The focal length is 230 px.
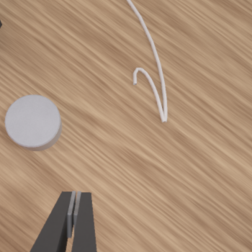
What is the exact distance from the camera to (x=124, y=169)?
21.5 centimetres

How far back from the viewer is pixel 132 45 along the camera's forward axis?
0.821 ft

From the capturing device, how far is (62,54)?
9.16 inches

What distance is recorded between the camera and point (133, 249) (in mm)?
198

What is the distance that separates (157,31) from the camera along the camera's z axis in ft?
0.854

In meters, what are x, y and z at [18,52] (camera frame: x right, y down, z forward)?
(-0.108, -0.074, 0.224)

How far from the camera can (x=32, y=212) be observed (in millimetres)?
188

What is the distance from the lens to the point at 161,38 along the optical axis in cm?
25.9

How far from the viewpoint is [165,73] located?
0.818 ft

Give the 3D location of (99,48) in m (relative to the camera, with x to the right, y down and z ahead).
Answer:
(-0.028, -0.079, 0.242)

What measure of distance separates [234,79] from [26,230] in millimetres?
250

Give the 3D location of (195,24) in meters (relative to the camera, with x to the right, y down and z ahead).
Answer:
(0.072, -0.107, 0.272)

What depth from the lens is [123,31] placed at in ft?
0.829
